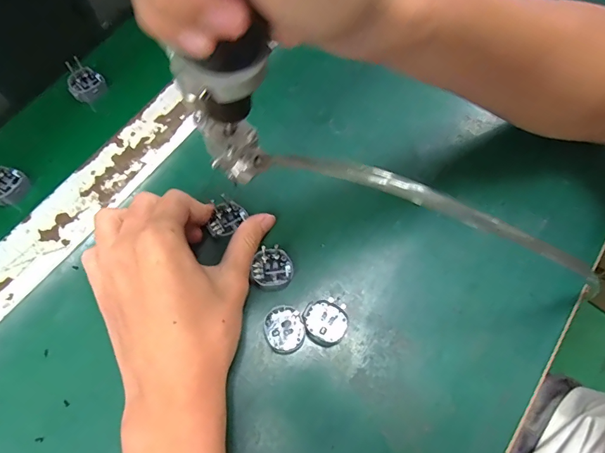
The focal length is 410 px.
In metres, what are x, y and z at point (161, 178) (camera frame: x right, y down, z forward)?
(-0.106, -0.037, 0.306)

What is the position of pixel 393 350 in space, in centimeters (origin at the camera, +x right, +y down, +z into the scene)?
(5.7, 7.8, 26.3)

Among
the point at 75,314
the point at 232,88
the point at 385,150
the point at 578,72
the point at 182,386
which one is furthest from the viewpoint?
the point at 385,150

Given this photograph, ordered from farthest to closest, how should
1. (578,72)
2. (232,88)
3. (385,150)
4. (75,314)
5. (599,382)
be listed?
(599,382) → (385,150) → (75,314) → (578,72) → (232,88)

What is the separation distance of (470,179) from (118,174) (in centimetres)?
26.3

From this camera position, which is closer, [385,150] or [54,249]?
[54,249]

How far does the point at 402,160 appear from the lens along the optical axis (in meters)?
0.324

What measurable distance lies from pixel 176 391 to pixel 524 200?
265mm

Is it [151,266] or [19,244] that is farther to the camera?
[19,244]

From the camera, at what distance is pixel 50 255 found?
0.916ft

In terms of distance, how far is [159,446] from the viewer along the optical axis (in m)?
0.195

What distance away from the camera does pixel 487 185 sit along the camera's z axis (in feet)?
1.019

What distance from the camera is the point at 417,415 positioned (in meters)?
0.249

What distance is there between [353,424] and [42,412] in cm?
18.6

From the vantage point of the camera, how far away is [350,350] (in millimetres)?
261

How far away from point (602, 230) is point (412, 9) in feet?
0.841

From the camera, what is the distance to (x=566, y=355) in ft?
3.446

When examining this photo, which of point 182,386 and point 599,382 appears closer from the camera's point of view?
point 182,386

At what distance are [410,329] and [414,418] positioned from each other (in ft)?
0.171

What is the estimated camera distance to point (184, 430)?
0.194 meters

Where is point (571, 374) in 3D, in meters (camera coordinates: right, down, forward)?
(0.649, 0.358, 1.044)

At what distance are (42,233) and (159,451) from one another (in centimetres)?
18.1

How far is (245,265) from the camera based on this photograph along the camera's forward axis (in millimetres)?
258
